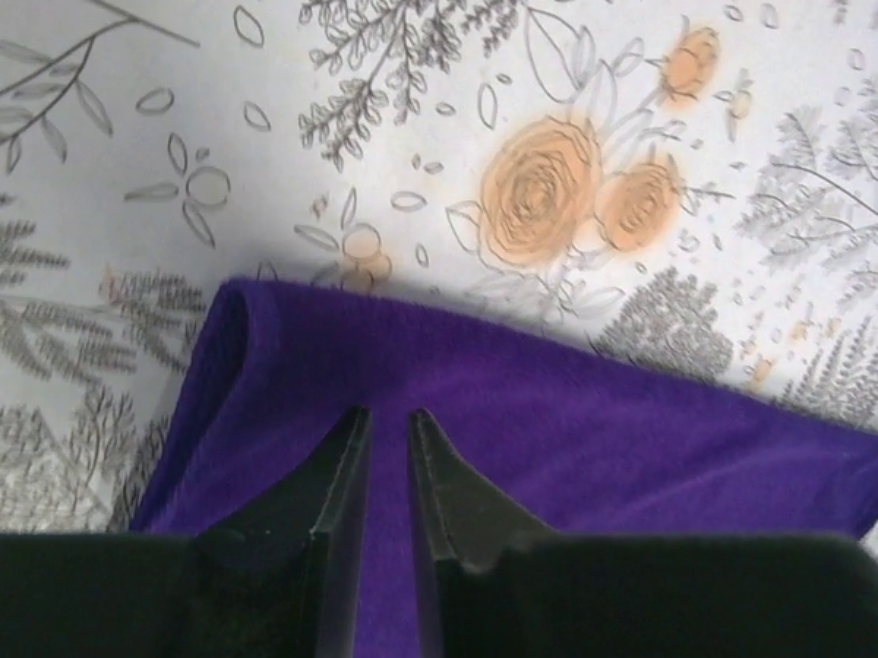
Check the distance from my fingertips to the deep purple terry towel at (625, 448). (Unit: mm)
around 124 mm
